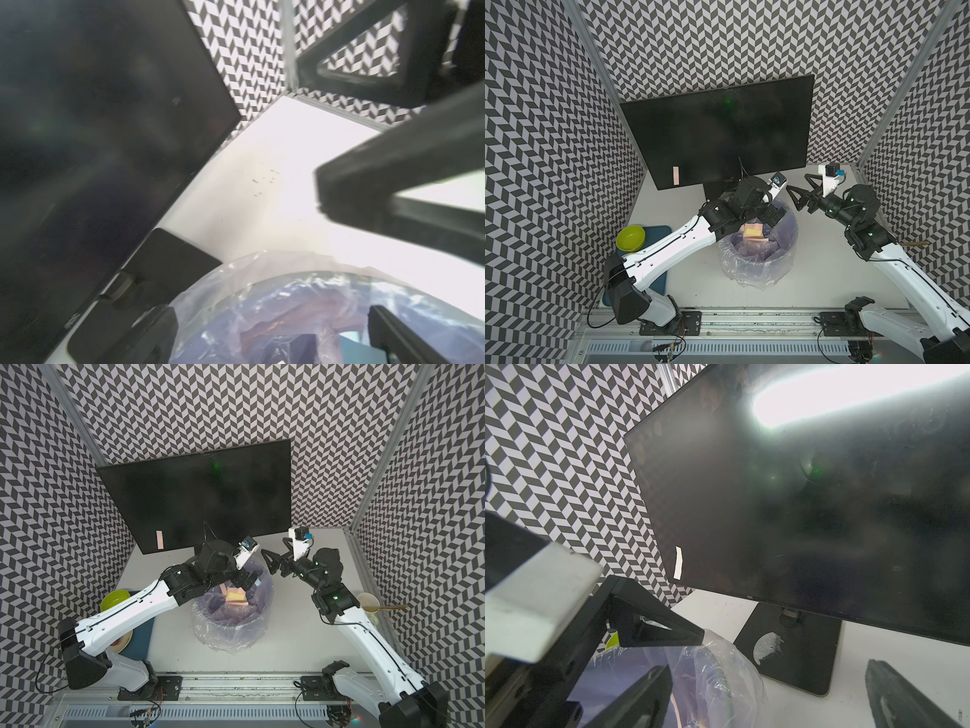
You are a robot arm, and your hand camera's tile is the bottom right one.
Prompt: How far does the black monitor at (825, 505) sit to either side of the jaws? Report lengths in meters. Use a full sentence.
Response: The sideways correction needed to align the end effector with the black monitor at (825, 505) is 0.090 meters to the right.

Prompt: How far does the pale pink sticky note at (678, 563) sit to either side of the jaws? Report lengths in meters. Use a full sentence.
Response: The sideways correction needed to align the end effector with the pale pink sticky note at (678, 563) is 0.175 meters to the left.

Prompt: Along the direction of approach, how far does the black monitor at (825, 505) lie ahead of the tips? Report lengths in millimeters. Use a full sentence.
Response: The approach-axis offset between the TCP and the black monitor at (825, 505) is 185 millimeters.

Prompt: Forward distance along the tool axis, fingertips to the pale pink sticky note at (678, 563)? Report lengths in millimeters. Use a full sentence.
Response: Depth-wise, along the approach, the pale pink sticky note at (678, 563) lies in front of the fingers by 371 millimeters.

